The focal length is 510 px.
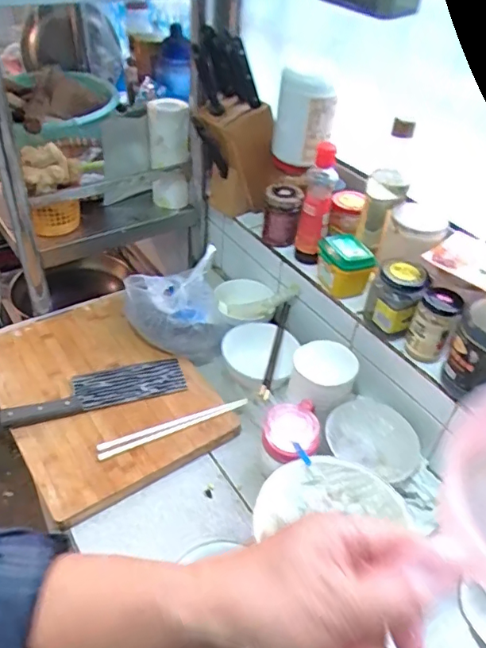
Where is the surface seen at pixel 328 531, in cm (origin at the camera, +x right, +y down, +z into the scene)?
(4.8, 11.6, 28.6)

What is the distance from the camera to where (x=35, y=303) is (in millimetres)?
955

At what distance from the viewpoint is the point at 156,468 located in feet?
2.387

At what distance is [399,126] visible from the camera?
73.2cm

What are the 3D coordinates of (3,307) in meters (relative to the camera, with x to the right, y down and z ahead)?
(-0.630, -0.043, 1.339)

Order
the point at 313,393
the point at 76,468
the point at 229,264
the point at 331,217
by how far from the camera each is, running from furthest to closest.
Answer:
the point at 229,264 > the point at 331,217 > the point at 313,393 > the point at 76,468

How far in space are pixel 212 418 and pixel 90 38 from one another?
2.911ft

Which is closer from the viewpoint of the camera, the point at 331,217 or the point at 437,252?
the point at 437,252

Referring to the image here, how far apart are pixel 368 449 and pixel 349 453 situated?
0.095 feet

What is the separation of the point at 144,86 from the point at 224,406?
711 millimetres

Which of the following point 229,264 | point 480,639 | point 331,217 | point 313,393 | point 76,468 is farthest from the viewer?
point 229,264

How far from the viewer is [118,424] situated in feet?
2.533

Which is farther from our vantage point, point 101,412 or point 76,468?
point 101,412

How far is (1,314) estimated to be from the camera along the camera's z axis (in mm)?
1375

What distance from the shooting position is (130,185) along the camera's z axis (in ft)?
3.360

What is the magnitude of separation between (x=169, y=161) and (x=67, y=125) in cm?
22.4

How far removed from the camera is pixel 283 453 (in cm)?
70.0

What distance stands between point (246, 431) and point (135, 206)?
0.539 m

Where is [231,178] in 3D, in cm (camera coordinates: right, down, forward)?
(-2.2, -27.3, 95.5)

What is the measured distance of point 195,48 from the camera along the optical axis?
0.789 metres

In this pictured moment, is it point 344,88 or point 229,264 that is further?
point 229,264

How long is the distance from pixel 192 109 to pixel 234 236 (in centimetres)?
26.2

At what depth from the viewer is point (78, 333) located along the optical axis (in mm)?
909
